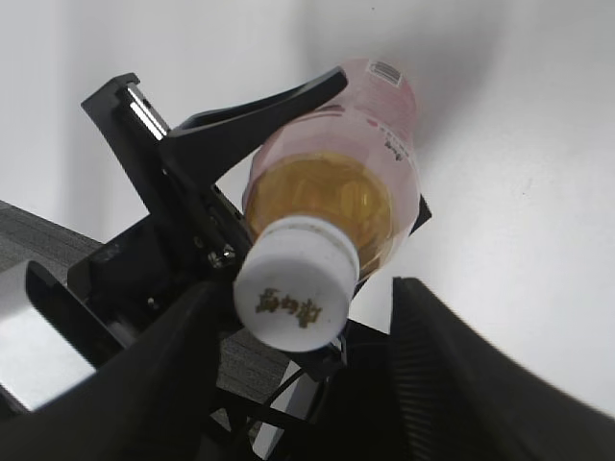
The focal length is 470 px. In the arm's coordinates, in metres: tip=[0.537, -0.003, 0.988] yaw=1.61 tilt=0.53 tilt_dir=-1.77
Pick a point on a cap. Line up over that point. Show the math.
Cap: at (291, 285)
Going straight down, the gripper lands at: (305, 312)
Offset right in the picture: about 0.004 m
Offset up in the picture: about 0.014 m
Picture right, in the arm's axes = (cos(yaw), sin(yaw)) = (cos(1.61), sin(1.61)) = (-0.039, 0.999)
Picture up, in the arm's axes = (-sin(yaw), cos(yaw)) = (-0.999, -0.039)
Move = offset right * picture right + offset up * picture up = 0.004 * (-0.039, 0.999) + 0.014 * (-0.999, -0.039) = (-0.014, 0.003) m
New position = tip + move = (0.537, -0.003) + (-0.014, 0.003) = (0.523, 0.000) m
Length of the move = sqrt((-0.014)^2 + 0.003^2) = 0.014 m
Already lined up (within 0.02 m)? 0.014 < 0.02, so yes
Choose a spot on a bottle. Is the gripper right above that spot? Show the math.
Bottle: at (337, 183)
Going straight down, the gripper lands at: (305, 312)
Offset right in the picture: about -0.002 m
Offset up in the picture: about 0.029 m
Picture right, in the arm's axes = (cos(yaw), sin(yaw)) = (cos(1.61), sin(1.61)) = (-0.039, 0.999)
Picture up, in the arm's axes = (-sin(yaw), cos(yaw)) = (-0.999, -0.039)
Move = offset right * picture right + offset up * picture up = -0.002 * (-0.039, 0.999) + 0.029 * (-0.999, -0.039) = (-0.029, -0.003) m
New position = tip + move = (0.537, -0.003) + (-0.029, -0.003) = (0.508, -0.006) m
Length of the move = sqrt((-0.029)^2 + (-0.003)^2) = 0.029 m
Lined up (within 0.02 m)? 0.029 >= 0.02, so no
